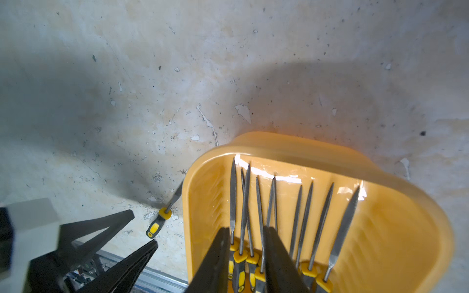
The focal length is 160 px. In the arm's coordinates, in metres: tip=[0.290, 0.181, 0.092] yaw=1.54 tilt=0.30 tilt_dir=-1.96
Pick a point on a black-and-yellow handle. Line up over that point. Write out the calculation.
Black-and-yellow handle: pixel (163, 216)
Going straight down, the gripper lands at: (264, 166)
Error right in the image ≈ -0.136 m
Error up in the image ≈ -0.091 m
Image right, in the arm's axes = (cos(yaw), sin(yaw)) = (cos(1.54), sin(1.54)) = (0.031, 1.000)
Image up, in the arm's axes = (-sin(yaw), cos(yaw)) = (-1.000, 0.031)
Move = error right × image right + error up × image up = -0.136 × (0.031, 1.000) + (-0.091) × (-1.000, 0.031) = (0.087, -0.139) m
Target = tip + move = (0.290, 0.181) + (0.087, -0.139) = (0.377, 0.042) m
Distance to move = √(0.087² + (-0.139)²) = 0.164 m
Lined up before moving (within 0.02 m)? 0.164 ≥ 0.02, so no
